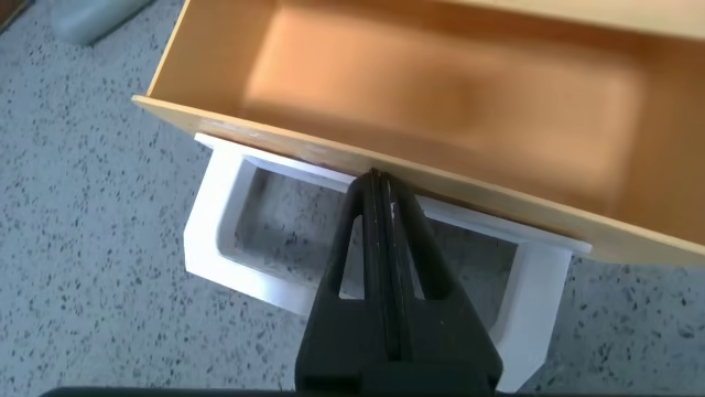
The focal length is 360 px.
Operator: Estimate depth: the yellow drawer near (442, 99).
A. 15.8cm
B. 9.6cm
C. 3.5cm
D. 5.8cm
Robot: A
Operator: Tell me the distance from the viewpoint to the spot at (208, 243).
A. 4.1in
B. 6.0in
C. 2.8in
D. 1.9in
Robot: B
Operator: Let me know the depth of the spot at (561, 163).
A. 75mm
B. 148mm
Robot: B
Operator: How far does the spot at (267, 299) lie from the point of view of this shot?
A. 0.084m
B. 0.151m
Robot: B
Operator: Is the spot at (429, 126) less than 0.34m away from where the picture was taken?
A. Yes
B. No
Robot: A
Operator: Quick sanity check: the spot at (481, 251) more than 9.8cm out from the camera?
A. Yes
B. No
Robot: A
